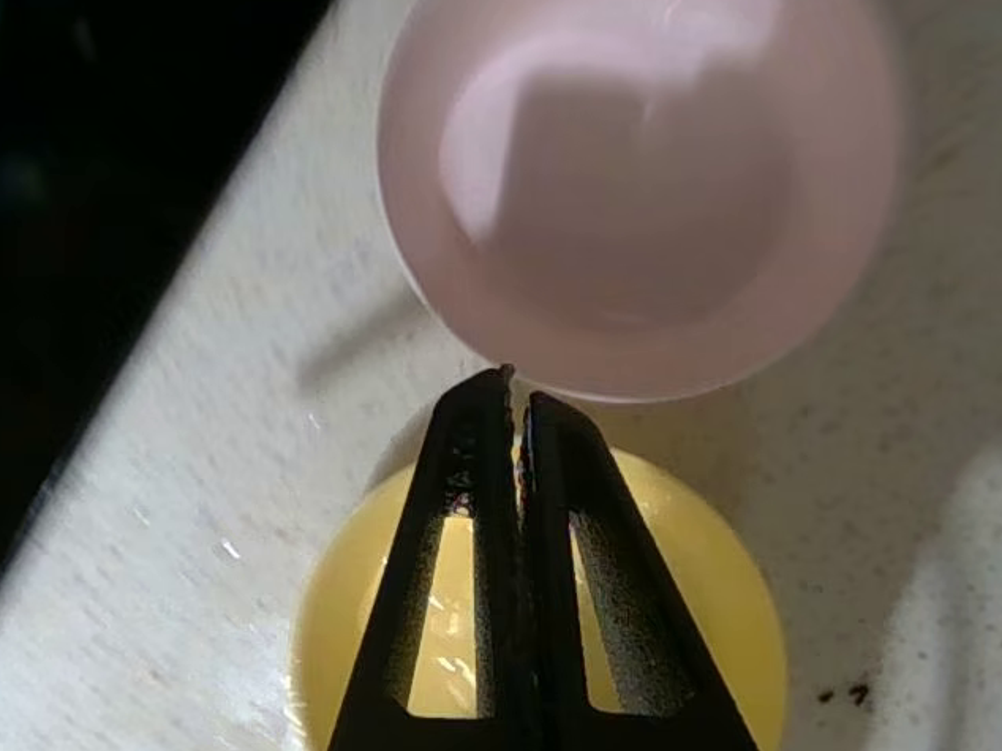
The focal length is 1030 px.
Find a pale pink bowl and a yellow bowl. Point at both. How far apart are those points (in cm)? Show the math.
Pale pink bowl: pixel (637, 158), depth ≈ 28.2 cm
Yellow bowl: pixel (715, 573), depth ≈ 25.2 cm
Difference in the image plane ≈ 11.1 cm
Depth difference = 28.2 - 25.2 = 3.0 cm
Total distance = sqrt(difference in the image plane^2 + depth difference^2) = sqrt(11.1^2 + 3.0^2) = 11.5 cm
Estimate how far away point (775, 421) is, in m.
0.287
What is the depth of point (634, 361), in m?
0.264
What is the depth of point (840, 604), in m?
0.289
